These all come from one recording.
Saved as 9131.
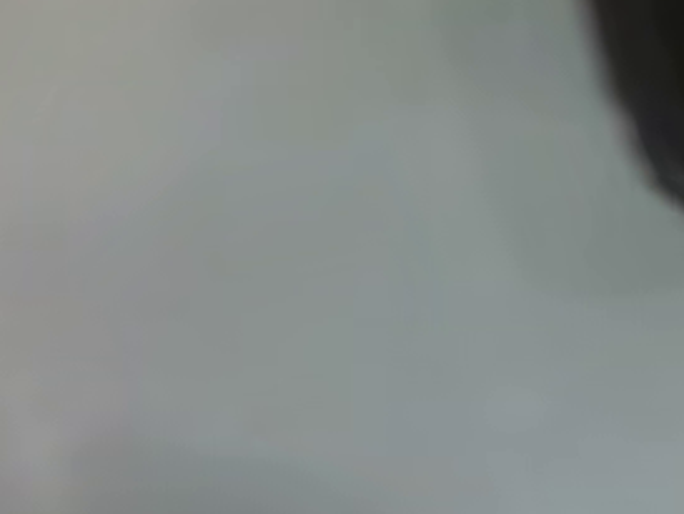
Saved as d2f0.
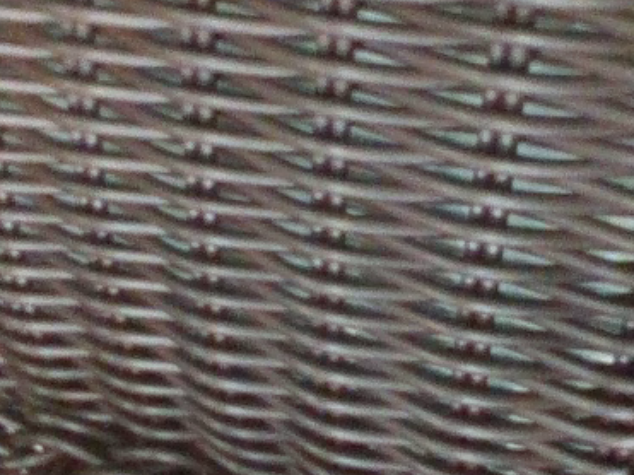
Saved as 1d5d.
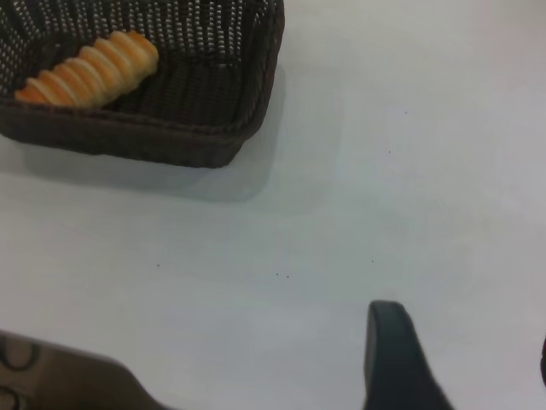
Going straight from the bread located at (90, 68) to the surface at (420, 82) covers 35 cm.
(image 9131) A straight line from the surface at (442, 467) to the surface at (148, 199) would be 14 cm long.
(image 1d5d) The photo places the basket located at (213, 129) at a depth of 43 cm.
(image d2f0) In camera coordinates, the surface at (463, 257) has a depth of 17 cm.
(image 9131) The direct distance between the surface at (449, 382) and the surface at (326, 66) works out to 11 cm.
